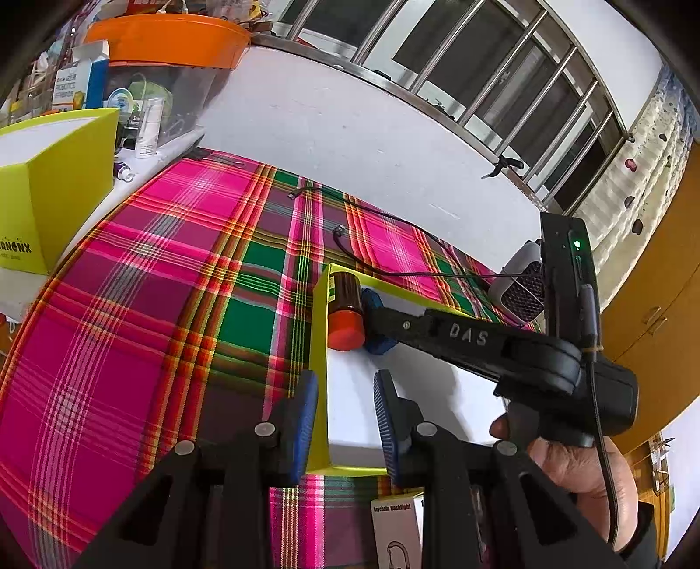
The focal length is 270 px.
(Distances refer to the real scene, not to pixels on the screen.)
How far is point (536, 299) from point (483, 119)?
52.4cm

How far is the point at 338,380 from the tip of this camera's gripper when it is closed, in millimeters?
56

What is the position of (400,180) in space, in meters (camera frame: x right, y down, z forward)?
(0.126, -0.298, 0.571)

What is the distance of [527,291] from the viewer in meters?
0.375

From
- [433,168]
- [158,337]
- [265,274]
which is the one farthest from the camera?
[433,168]

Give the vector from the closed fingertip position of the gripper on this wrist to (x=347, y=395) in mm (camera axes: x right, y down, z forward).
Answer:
(0, 26, 48)

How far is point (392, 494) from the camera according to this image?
14.4 centimetres

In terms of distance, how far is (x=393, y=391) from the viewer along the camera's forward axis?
0.103 metres

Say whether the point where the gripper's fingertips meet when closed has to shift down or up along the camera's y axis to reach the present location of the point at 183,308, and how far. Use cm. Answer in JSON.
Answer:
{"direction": "up", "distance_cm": 3.4}

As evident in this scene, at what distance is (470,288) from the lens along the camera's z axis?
0.413 meters

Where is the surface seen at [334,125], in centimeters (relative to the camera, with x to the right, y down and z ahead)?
(-2.7, -37.5, 46.4)

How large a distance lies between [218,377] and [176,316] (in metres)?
0.053

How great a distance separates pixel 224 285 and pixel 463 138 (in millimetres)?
614

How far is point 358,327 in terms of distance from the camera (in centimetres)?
18.8

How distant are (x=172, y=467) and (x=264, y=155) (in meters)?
0.586

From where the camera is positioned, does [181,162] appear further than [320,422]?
Yes

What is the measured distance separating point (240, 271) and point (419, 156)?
1.695ft

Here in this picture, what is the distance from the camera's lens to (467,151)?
521 millimetres

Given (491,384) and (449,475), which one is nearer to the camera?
(449,475)

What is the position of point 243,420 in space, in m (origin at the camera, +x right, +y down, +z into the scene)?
(-0.060, 0.066, 0.138)

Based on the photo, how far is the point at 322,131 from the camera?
0.471m

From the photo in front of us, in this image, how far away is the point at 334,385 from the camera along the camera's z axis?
0.589 ft

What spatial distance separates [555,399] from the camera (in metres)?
0.083

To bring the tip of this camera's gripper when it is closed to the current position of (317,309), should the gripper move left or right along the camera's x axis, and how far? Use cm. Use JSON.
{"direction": "left", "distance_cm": 2.1}

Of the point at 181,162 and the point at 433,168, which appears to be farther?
the point at 433,168

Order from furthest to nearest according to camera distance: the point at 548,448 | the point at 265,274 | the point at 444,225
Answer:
the point at 444,225 → the point at 265,274 → the point at 548,448

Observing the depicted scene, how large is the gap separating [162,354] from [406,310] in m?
0.209
